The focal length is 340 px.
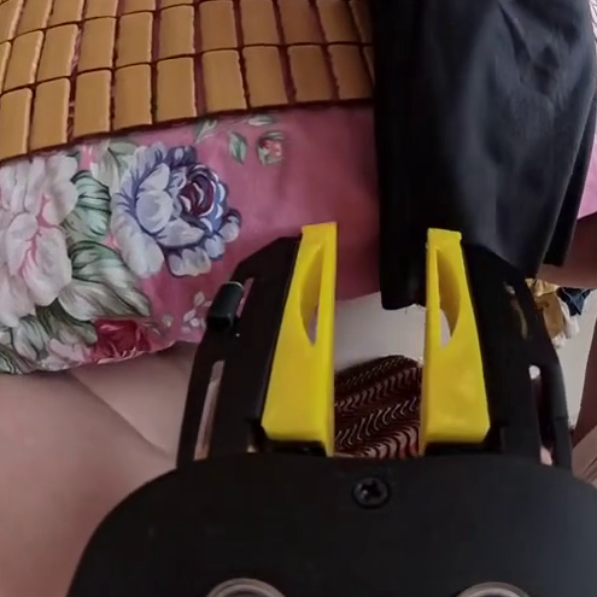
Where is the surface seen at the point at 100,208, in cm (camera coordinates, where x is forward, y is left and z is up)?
(17.7, 11.5, 4.5)

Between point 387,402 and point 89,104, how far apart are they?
57.7 centimetres

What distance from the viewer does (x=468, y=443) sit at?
6.2cm

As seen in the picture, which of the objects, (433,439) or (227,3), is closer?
(433,439)

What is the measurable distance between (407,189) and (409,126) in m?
0.041

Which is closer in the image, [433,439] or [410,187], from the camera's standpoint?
[433,439]

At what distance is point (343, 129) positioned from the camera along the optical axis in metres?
0.193

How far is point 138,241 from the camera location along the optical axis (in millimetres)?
184

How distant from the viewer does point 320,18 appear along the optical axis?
0.599 feet

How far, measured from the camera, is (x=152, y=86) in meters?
0.172

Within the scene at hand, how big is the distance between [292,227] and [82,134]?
0.140 metres

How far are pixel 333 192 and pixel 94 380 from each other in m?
0.230

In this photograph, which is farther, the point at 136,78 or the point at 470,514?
the point at 136,78

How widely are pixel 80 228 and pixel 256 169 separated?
0.358 ft

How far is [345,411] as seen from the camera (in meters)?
0.601

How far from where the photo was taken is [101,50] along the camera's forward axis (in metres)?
0.164

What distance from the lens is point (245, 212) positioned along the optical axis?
19.3cm

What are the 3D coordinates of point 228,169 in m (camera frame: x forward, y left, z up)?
(0.186, 0.043, 0.071)

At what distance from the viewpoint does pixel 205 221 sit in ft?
0.621

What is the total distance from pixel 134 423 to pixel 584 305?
123.9cm

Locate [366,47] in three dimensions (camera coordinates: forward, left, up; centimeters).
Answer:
(18.8, -3.9, 17.1)
